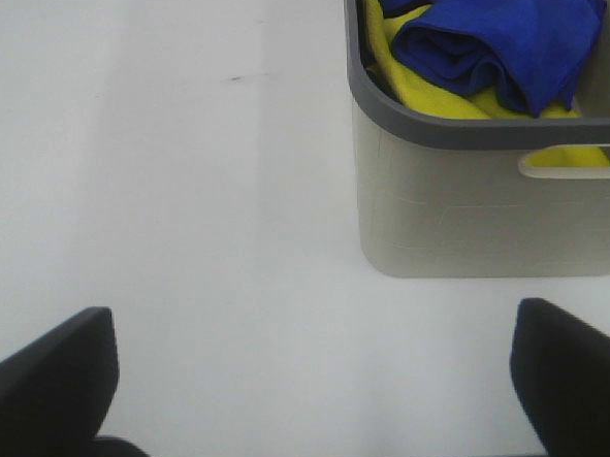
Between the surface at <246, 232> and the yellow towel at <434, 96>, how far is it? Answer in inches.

7.5 in

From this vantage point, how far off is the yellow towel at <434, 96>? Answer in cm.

39.3 cm

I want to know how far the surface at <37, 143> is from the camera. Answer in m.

0.493 m

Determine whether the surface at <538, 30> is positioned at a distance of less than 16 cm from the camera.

nope

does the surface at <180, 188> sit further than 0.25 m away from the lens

yep

